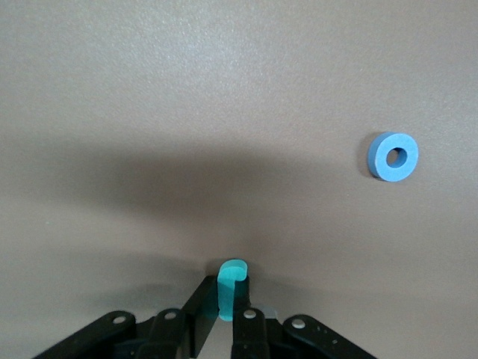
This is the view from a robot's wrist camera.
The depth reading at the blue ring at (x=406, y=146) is 14.6 cm.
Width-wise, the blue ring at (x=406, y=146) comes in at 2.6 cm.
